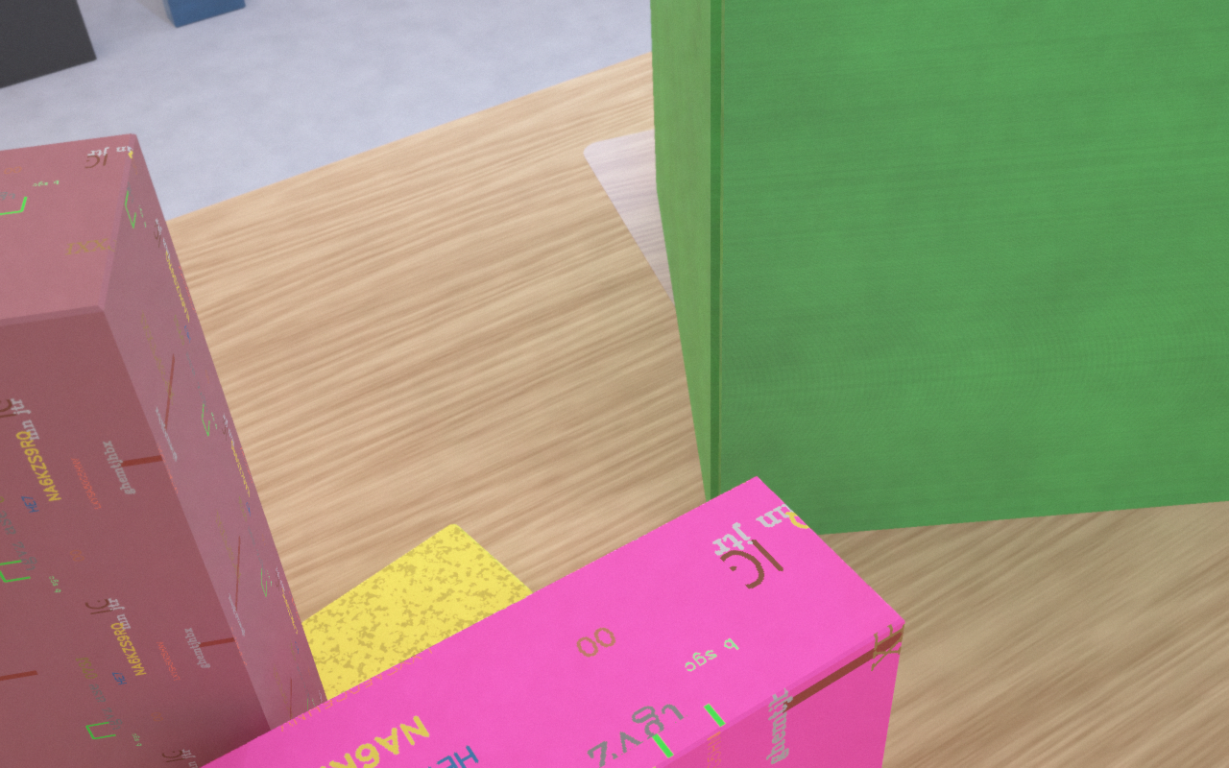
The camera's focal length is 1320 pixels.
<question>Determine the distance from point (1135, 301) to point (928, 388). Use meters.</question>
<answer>0.083</answer>
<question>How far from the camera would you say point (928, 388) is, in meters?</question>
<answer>0.522</answer>
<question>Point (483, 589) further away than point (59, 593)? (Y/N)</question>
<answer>Y</answer>
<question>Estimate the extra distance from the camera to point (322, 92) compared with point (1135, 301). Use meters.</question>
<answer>1.668</answer>
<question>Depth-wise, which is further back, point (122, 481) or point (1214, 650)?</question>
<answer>point (1214, 650)</answer>
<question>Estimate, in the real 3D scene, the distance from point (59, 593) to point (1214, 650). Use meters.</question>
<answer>0.441</answer>
